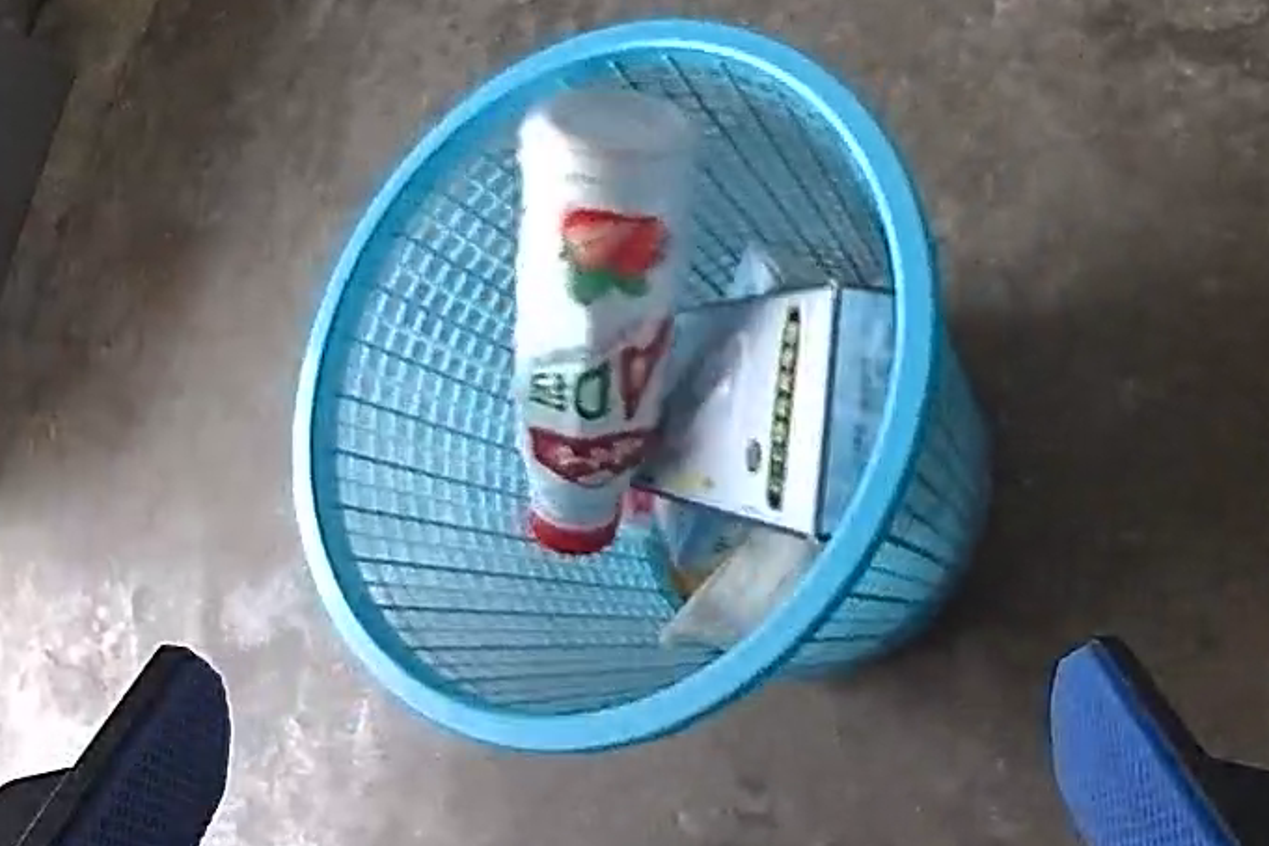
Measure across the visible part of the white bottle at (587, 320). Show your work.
True size ≈ 5.8 cm
Opposite edges: (515, 320), (673, 322)
Size in pixels = √((673 - 515)² + (322 - 320)²) = 158 px
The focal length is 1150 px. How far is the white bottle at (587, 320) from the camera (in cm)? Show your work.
Depth = focal length × true size / size in pixels = 1150 × 5.8 / 158 = 42.2 cm
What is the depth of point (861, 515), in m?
0.31
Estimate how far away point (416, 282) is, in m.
0.46
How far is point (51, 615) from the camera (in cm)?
85.9
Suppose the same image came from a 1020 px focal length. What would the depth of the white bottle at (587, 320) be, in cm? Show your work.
Depth = focal length × true size / size in pixels = 1020 × 5.8 / 158 = 37.4 cm
